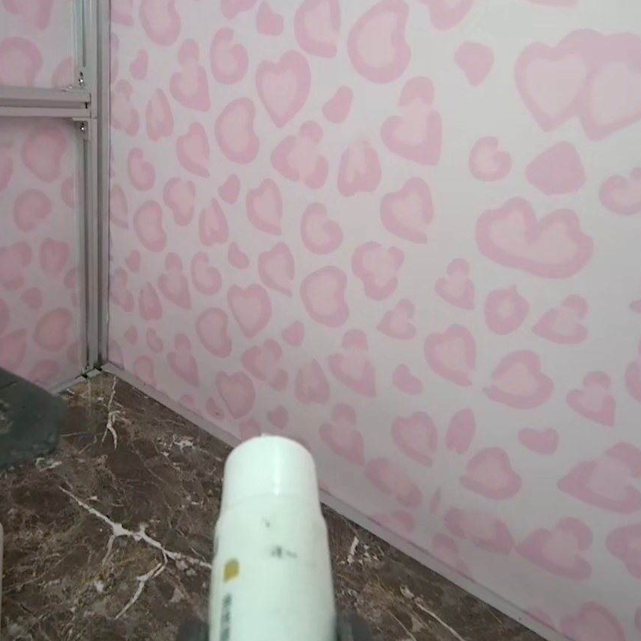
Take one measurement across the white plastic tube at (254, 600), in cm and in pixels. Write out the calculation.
Physical size ≈ 2.2 cm
Endpoints: (210, 600), (333, 600)
Size in pixels = 333 − 210 = 123 px
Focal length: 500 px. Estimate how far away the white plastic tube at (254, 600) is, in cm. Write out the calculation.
Distance = focal length × physical size ÷ size in pixels = 500 × 2.2 ÷ 123 = 8.9 cm
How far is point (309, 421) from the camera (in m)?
0.682
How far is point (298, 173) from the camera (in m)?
0.600
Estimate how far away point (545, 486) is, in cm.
53.2
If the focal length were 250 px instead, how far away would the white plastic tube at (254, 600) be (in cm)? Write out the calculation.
Distance = focal length × physical size ÷ size in pixels = 250 × 2.2 ÷ 123 = 4.5 cm
